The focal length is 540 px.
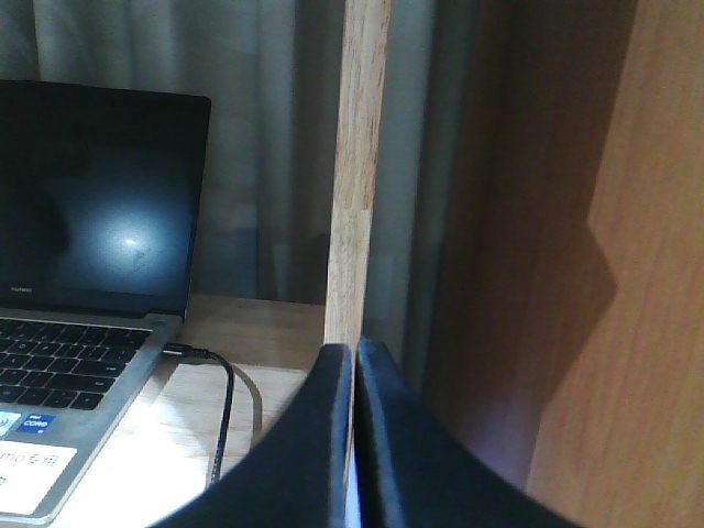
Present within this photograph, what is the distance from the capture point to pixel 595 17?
1.220 ft

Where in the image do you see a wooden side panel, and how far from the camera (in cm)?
(648, 275), 30.7 cm

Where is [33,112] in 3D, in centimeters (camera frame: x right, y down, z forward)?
(-30.8, -12.8, 54.0)

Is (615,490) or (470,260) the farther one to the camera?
(470,260)

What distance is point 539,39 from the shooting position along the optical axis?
463mm

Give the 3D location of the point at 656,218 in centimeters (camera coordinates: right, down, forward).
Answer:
(16.8, -1.4, 30.3)

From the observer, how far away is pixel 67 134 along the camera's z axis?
0.54 m

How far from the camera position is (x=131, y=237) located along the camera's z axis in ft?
1.76

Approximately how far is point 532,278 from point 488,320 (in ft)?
0.38

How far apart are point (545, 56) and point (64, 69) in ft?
1.70

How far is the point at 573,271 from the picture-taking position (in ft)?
1.25

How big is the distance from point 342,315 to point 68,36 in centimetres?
54.6

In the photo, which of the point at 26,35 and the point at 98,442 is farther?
the point at 26,35

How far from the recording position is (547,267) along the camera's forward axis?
418 mm

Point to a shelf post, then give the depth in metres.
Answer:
(358, 165), 0.232 metres

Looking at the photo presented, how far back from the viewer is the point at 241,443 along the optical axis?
405 mm

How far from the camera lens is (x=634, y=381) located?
0.32 metres

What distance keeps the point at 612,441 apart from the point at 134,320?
408 mm

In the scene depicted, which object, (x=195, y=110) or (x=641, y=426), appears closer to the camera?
(x=641, y=426)
